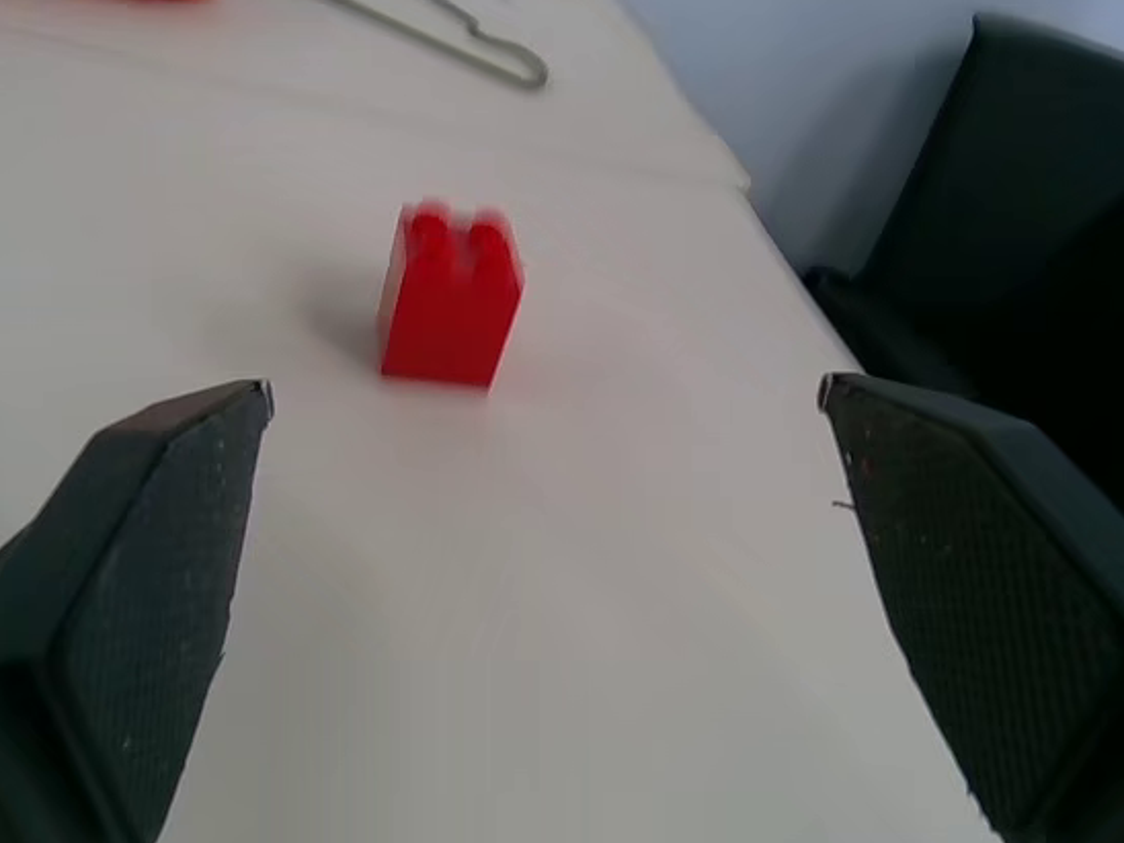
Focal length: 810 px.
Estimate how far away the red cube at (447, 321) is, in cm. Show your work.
Real size ≈ 4.8 cm
Edge pixels: (438, 381), (463, 219)
Apparent size = √((463 - 438)² + (381 - 219)²) = 164 px
Distance from the camera = focal length · real size / apparent size = 810 · 4.8 / 164 = 23.7 cm
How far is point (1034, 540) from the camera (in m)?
0.065
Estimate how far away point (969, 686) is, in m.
0.073
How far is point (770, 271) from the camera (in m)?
0.374
